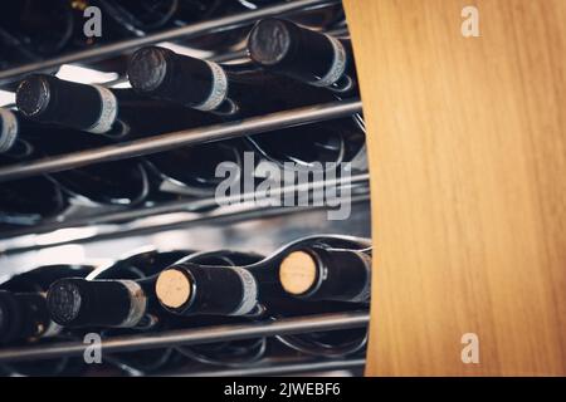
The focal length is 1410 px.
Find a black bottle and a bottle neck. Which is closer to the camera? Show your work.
Black bottle: at (244, 102), depth ≈ 95.4 cm
Bottle neck: at (303, 54), depth ≈ 82.0 cm
Depths: 82.0 < 95.4
Closer to the camera: bottle neck
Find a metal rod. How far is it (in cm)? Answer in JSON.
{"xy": [279, 368], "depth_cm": 89.8}
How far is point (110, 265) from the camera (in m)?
1.03
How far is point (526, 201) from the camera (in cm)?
73.0
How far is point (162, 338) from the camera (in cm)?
88.9
